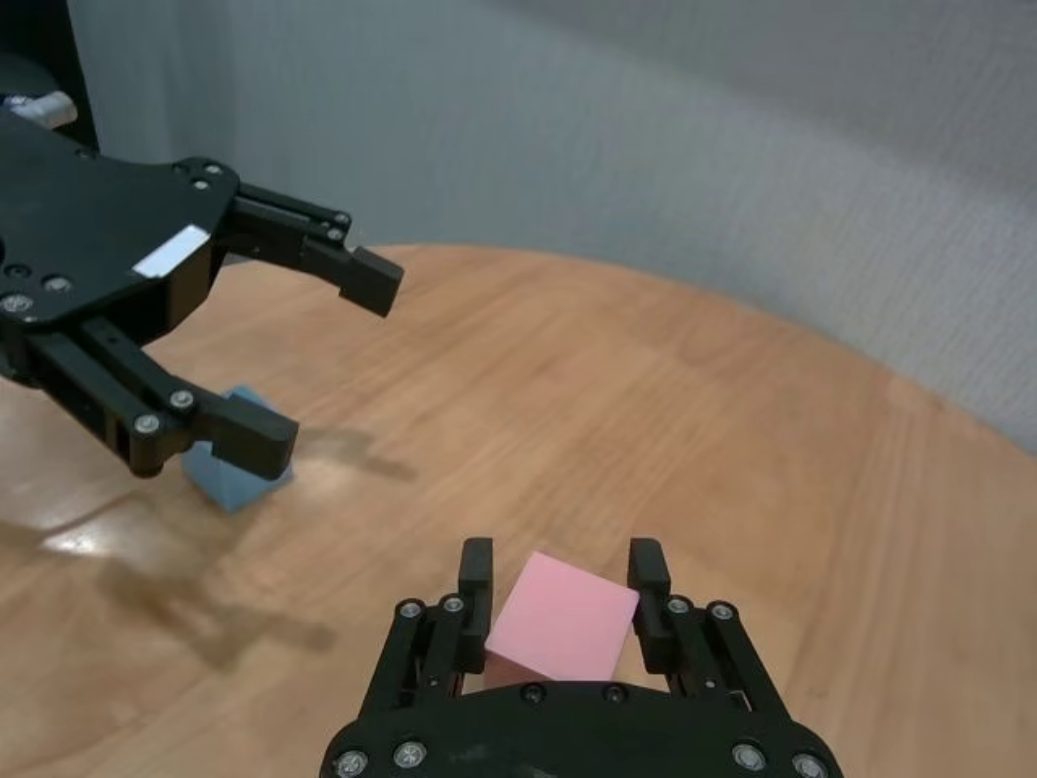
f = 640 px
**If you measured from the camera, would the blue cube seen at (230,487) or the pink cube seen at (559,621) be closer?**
pink cube

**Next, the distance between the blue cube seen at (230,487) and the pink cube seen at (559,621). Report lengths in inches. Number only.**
5.9

